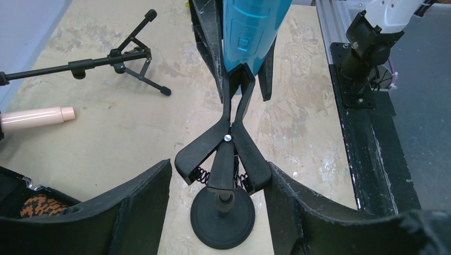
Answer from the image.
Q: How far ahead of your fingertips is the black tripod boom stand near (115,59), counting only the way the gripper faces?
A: About 32.0cm.
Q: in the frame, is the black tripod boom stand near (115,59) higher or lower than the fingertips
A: Higher.
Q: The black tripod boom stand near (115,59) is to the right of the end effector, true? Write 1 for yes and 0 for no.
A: 0
